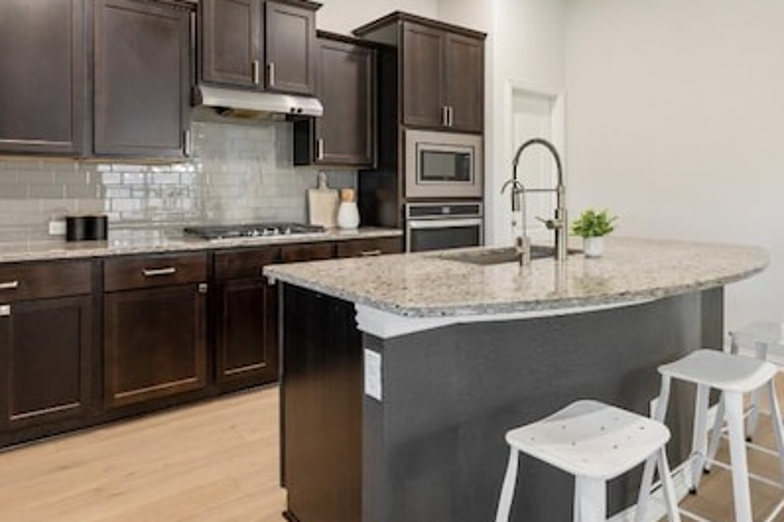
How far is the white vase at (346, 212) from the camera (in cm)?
421.9
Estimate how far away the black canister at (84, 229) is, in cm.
322.3
